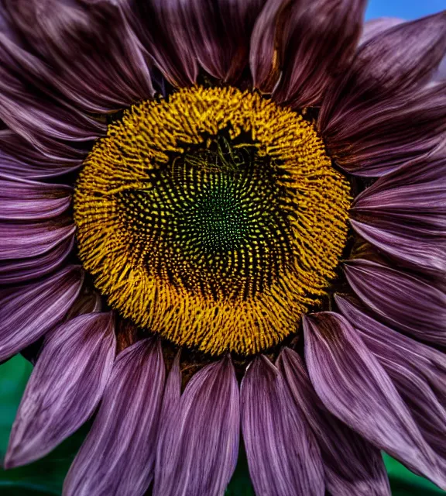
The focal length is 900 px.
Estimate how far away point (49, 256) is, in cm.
38.3
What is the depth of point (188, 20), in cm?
34.5
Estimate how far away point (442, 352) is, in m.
0.368
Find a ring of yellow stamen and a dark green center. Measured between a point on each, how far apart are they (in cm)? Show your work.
Ring of yellow stamen: pixel (211, 219), depth ≈ 38.0 cm
Dark green center: pixel (211, 220), depth ≈ 38.0 cm
Offset in the image plane ≈ 0.0 cm
Depth offset = 38.0 - 38.0 = 0.0 cm
Distance = √(offset in the image plane² + depth offset²) = √(0.0² + 0.0²) = 0.0 cm
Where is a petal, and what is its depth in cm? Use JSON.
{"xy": [62, 387], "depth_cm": 36.5}
